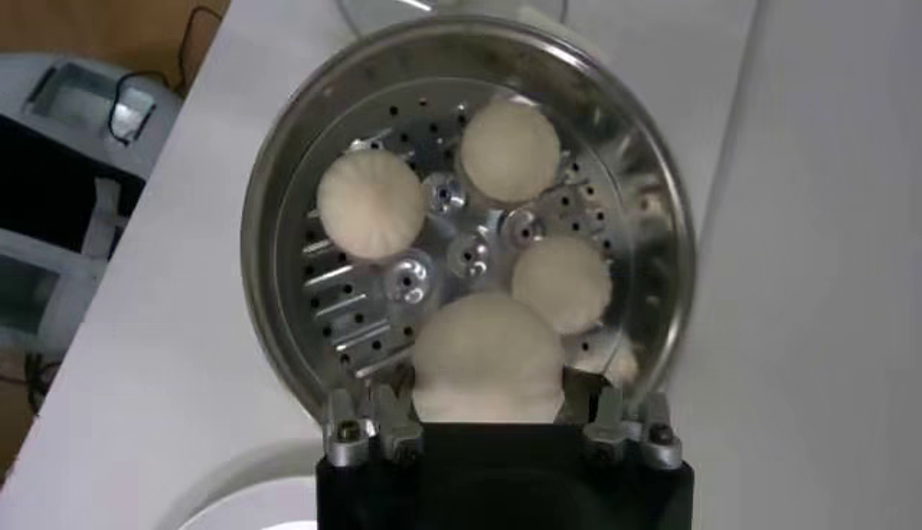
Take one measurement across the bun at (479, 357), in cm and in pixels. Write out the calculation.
True size ≈ 7.5 cm
Edges: (412, 357), (564, 357)
Size in pixels = 564 - 412 = 152 px
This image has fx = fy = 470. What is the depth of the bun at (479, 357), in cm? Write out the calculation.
Depth = focal length * true size / size in pixels = 470 * 7.5 / 152 = 23.2 cm
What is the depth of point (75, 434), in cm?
42.3
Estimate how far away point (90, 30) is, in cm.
117.8
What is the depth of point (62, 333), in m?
0.90
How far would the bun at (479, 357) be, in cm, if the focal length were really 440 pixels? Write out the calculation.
Depth = focal length * true size / size in pixels = 440 * 7.5 / 152 = 21.7 cm
